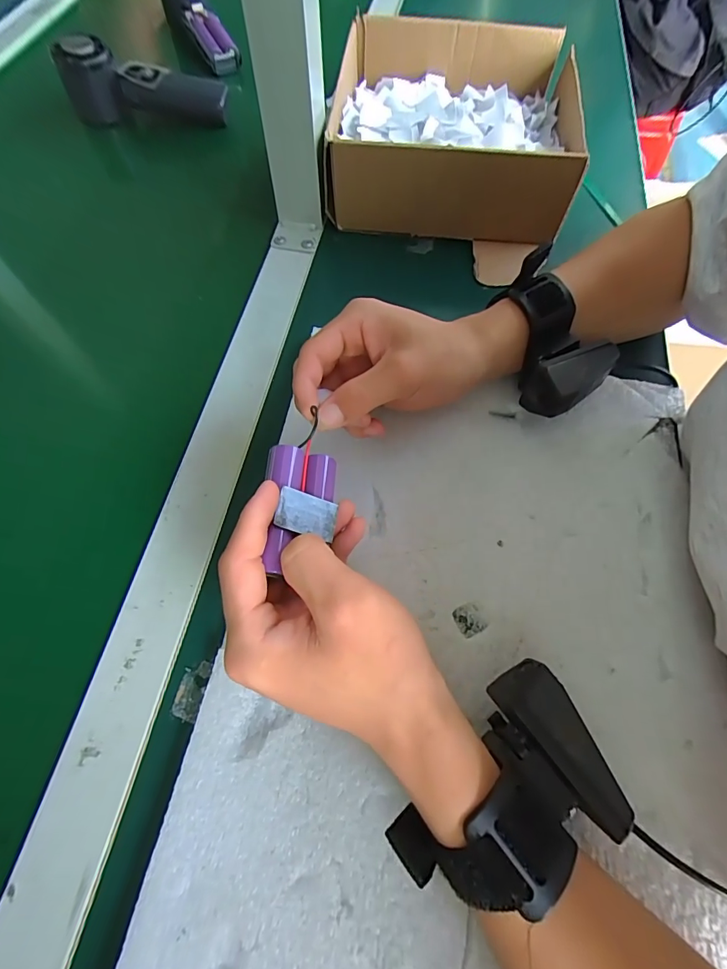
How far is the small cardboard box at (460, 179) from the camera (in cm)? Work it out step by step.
Opposite edges: (484, 22), (484, 286)
True size ≈ 24.5 cm
Size in the image = 286 − 22 = 264 px
Focal length ≈ 420 px
Distance = focal length × true size ÷ size in the image = 420 × 24.5 ÷ 264 = 39.0 cm
